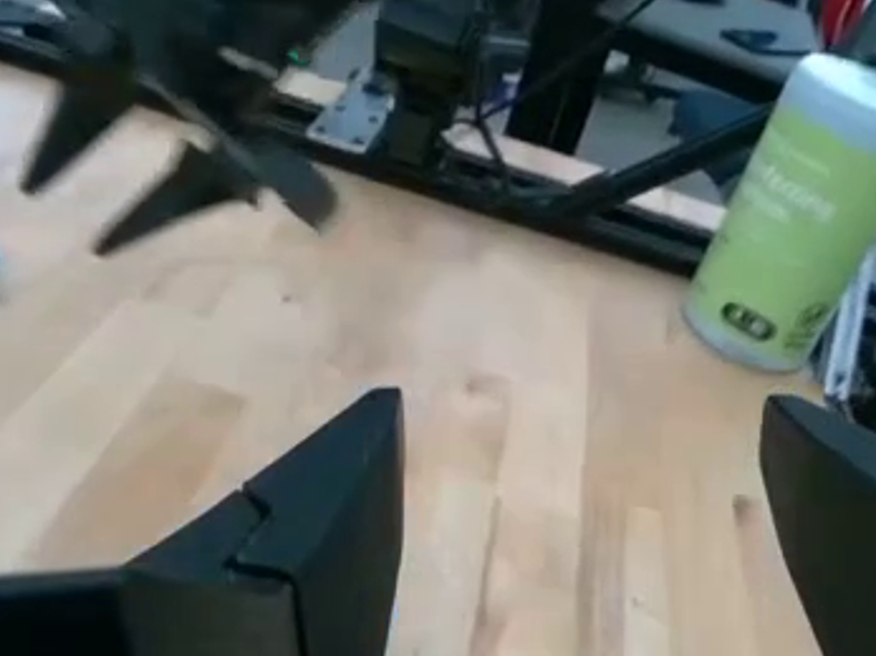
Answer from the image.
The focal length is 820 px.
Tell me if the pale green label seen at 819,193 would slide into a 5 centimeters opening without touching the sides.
no
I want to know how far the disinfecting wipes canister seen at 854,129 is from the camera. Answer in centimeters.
52.7 centimeters or so.
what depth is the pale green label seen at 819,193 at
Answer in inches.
It's roughly 21.7 inches from the lens.
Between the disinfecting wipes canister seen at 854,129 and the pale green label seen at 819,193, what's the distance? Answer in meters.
That's roughly 0.047 meters.
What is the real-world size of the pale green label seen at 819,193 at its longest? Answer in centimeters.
Looks like 16.2 centimeters.
